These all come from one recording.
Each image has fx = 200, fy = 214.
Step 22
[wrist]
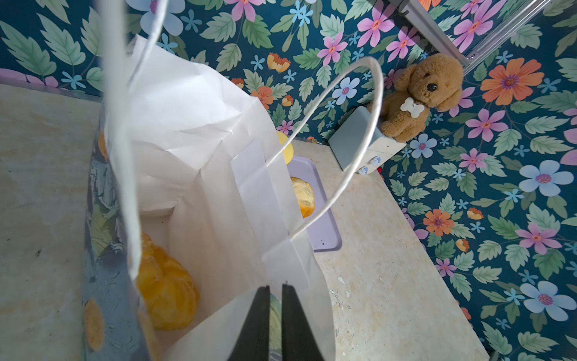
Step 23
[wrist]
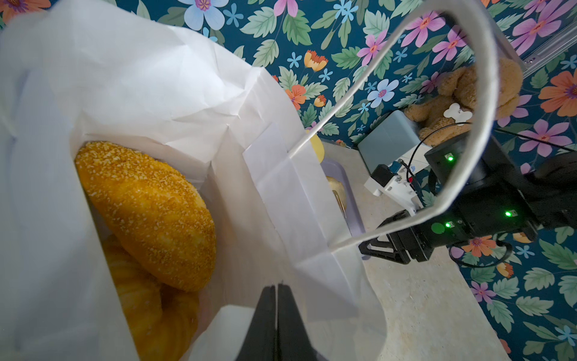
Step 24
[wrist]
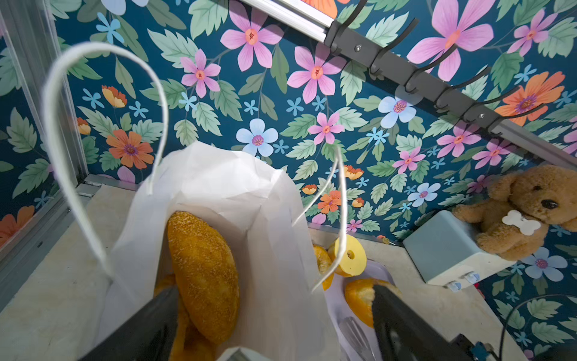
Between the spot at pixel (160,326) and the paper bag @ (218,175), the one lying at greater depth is the paper bag @ (218,175).
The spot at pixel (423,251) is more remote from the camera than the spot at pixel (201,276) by 17.1 inches.
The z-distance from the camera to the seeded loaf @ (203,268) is 6.9 inches.
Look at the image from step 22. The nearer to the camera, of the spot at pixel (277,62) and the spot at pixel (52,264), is the spot at pixel (52,264).
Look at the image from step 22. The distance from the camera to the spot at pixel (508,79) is 22.8 inches.
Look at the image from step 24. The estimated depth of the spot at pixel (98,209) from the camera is 15.3 inches.
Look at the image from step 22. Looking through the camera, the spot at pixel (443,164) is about 27.8 inches away.
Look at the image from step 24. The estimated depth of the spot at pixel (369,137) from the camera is 17.5 inches.
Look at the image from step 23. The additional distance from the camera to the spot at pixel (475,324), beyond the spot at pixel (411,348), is 5.2 inches.
